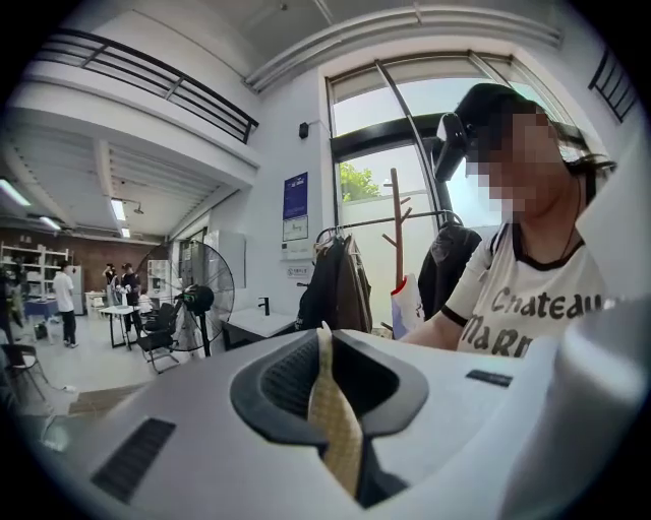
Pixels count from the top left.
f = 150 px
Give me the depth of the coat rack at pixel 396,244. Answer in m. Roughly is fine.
0.7 metres
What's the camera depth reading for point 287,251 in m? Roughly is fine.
1.4 metres
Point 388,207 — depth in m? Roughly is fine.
1.4 metres
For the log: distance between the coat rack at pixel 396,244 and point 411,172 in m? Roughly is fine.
1.1 metres
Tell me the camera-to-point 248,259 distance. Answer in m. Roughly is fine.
1.8 metres
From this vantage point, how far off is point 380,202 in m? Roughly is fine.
1.4 metres
